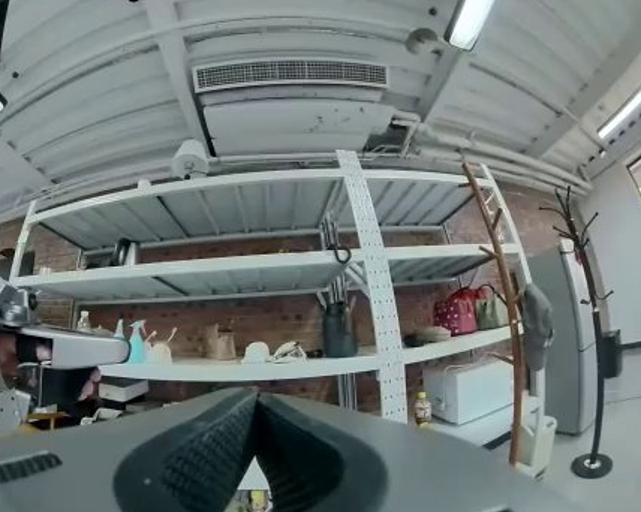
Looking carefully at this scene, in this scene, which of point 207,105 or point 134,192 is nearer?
point 134,192

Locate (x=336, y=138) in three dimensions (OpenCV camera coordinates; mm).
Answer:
(148, -905, 1709)

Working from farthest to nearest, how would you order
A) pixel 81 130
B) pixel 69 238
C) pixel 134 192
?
pixel 81 130
pixel 69 238
pixel 134 192

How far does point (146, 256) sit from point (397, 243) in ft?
6.165

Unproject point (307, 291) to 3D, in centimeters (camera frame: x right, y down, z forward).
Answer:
(-7.6, 22.1, 142.5)

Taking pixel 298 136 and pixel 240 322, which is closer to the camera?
pixel 240 322

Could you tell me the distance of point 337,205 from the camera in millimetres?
1371

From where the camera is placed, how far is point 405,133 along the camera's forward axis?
1.820m

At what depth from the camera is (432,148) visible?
1.905 metres

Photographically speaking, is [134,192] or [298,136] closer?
[134,192]

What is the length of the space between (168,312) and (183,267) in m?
0.745

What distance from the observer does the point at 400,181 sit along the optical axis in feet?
3.951

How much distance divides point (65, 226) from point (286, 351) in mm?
1570

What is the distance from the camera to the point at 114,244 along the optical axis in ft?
4.075

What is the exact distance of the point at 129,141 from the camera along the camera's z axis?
4.833 ft

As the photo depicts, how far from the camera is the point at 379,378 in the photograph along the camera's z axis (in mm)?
779

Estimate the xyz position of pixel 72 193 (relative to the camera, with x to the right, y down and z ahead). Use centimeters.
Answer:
(-226.7, -69.1, 132.5)

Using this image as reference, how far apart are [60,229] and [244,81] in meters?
1.531

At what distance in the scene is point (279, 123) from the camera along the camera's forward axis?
58.26 inches

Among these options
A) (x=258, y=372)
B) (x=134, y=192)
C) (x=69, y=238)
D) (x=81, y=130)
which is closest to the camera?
(x=258, y=372)

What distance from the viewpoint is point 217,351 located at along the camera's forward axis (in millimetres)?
918

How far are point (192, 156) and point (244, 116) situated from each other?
0.555 metres

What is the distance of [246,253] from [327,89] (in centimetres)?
124.4
